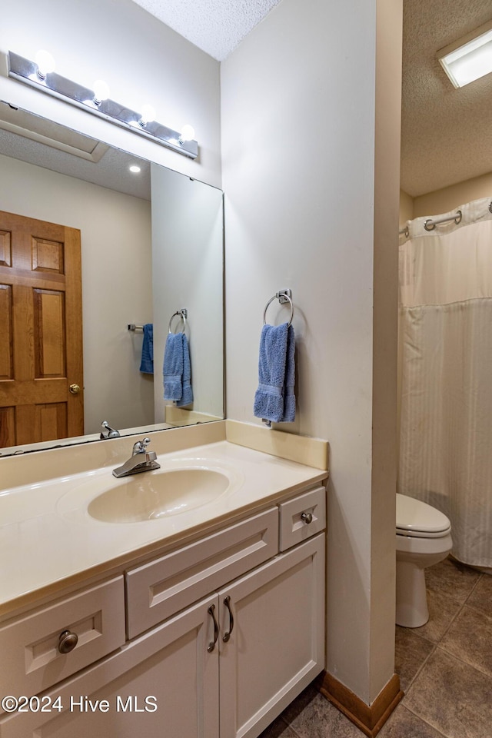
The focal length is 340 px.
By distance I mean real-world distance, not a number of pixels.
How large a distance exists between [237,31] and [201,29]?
5.8 inches

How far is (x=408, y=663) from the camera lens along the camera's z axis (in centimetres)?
135

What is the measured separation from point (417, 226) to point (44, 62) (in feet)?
6.72

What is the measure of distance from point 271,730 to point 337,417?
103 centimetres

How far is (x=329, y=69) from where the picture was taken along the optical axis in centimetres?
114

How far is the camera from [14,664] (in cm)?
57

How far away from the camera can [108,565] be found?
26.2 inches

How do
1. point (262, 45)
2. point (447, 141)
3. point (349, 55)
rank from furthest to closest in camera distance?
point (447, 141) → point (262, 45) → point (349, 55)

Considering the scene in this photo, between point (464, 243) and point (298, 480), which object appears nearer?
point (298, 480)

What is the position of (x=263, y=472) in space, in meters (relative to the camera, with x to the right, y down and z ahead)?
(0.06, 0.36, 1.18)

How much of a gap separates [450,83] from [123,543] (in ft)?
7.43

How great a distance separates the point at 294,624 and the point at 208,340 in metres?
1.13

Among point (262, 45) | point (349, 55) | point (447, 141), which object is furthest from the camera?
point (447, 141)

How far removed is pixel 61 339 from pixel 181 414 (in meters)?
0.58

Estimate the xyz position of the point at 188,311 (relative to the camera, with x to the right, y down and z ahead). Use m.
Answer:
(-0.26, -0.26, 1.55)

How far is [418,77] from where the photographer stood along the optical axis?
1559 mm

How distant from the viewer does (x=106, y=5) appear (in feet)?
3.99

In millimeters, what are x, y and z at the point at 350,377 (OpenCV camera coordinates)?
(344, 26, 1114)

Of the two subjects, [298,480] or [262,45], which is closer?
[298,480]

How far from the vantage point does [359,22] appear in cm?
105

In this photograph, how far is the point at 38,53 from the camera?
1.06m

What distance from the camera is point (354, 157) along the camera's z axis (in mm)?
1078

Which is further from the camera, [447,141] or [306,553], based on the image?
[447,141]
